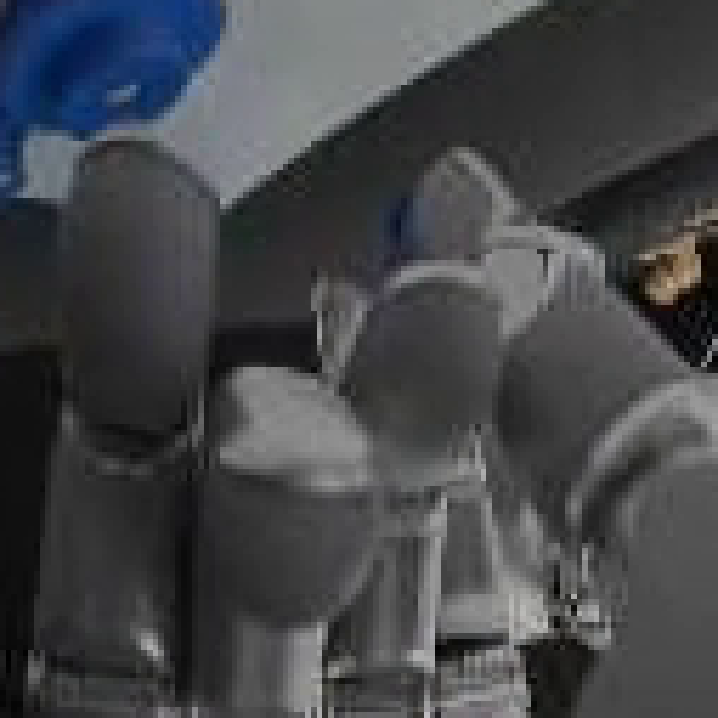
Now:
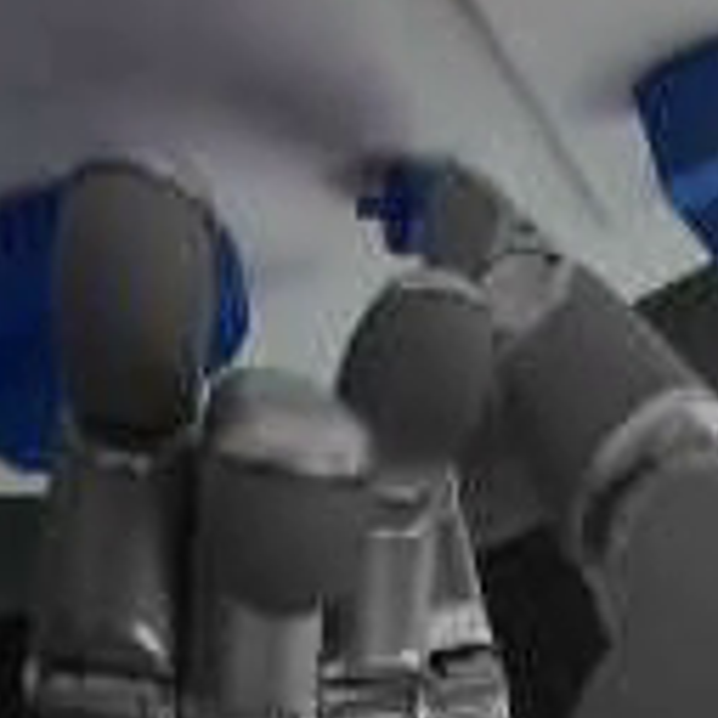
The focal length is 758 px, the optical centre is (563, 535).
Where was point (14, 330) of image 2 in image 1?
[79, 30]
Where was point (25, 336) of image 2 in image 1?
[85, 34]
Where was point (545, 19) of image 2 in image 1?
out of view
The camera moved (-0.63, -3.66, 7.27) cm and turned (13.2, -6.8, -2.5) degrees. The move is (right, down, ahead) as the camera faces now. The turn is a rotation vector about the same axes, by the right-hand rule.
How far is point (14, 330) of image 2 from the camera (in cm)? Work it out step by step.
Match in image 1: (79, 30)
Lens distortion: too large to triangulate
Depth ~ 9.6 cm
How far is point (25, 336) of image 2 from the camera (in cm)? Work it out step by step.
Match in image 1: (85, 34)
Lens distortion: too large to triangulate
Depth ~ 9.7 cm
